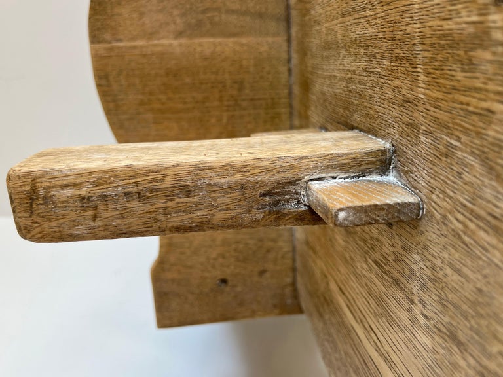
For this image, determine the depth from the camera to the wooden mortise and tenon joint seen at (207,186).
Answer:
Approximately 18.5 centimetres.
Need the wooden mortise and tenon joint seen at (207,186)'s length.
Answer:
Estimated 11.0 centimetres.
